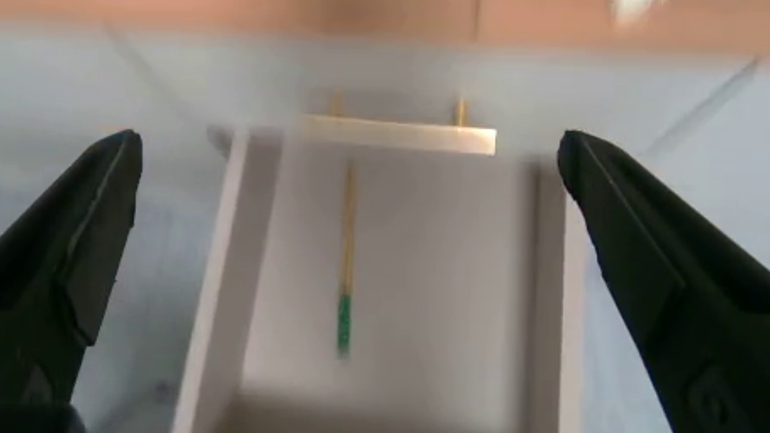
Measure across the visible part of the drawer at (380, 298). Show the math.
Real size ~ 32.4 cm
Edge pixels: (203, 290), (581, 309)
Size in pixels = sqrt((581 - 203)**2 + (309 - 290)**2) = 378 px
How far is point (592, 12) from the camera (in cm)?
26.5
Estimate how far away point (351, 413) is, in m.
0.593
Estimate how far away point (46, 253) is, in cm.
8.6
